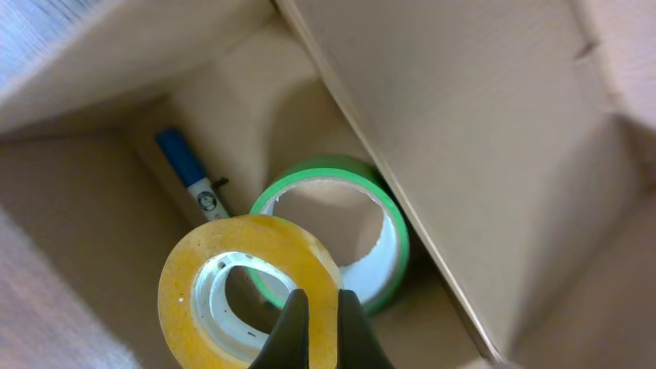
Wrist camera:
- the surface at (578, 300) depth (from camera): 148 mm
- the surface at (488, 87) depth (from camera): 142 mm
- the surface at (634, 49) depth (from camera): 157 mm
